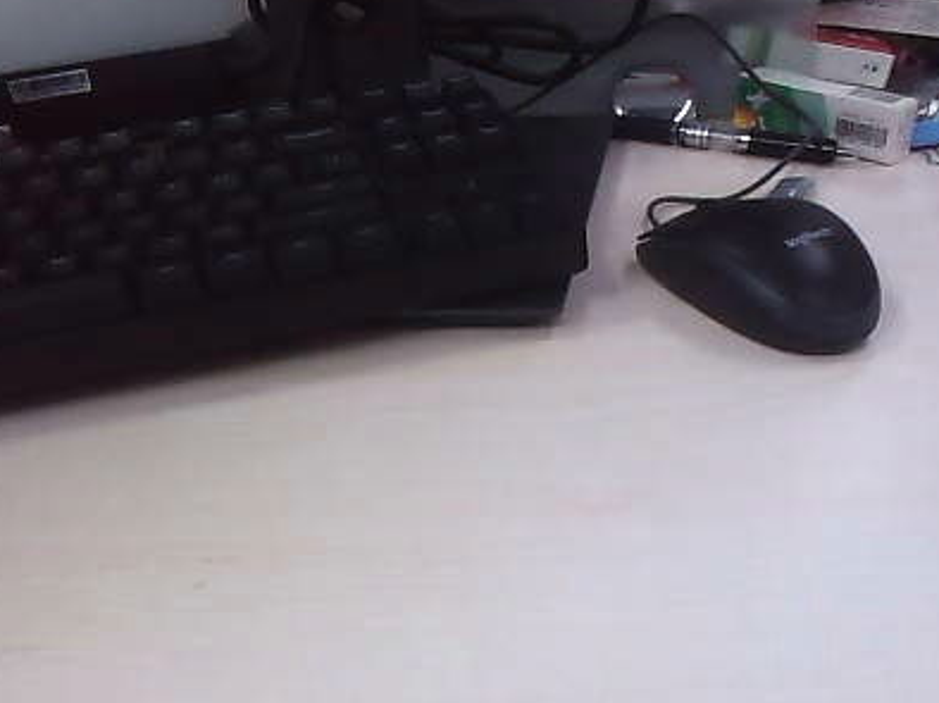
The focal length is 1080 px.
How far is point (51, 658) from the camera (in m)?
0.29
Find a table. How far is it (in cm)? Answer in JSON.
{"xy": [542, 670], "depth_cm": 27.9}
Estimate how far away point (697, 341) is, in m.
0.41
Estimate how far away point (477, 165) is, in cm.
43.7
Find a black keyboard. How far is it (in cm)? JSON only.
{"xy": [148, 229], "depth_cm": 40.4}
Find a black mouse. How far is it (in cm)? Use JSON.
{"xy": [768, 270], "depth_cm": 39.1}
